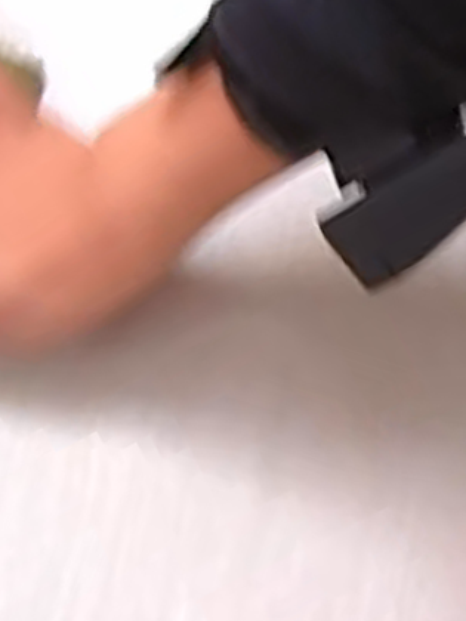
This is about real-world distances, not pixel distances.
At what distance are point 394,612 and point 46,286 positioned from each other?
0.165m

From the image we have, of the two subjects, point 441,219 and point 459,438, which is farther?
point 459,438

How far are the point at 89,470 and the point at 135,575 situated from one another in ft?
0.135

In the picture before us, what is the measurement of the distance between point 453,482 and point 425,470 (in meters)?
0.011

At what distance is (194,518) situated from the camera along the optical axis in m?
0.401

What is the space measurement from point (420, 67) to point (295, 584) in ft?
0.620

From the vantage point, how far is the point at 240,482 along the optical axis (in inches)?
15.90

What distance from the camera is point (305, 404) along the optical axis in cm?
41.1

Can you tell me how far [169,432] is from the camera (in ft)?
1.340

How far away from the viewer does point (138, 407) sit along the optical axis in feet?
1.347

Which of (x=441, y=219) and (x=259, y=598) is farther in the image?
(x=259, y=598)

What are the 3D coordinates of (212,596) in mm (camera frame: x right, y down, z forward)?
(-7, 101, 393)

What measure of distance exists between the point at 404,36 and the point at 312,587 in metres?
0.197

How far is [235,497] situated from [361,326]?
78 millimetres

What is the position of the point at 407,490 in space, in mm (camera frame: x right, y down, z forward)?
(63, 65, 402)

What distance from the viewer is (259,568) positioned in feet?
1.297

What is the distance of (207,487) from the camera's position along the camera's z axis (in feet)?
1.324

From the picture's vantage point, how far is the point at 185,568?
1.298 feet

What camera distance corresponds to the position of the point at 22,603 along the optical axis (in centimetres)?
39.2

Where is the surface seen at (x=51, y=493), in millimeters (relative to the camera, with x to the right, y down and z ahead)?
(-65, 66, 405)
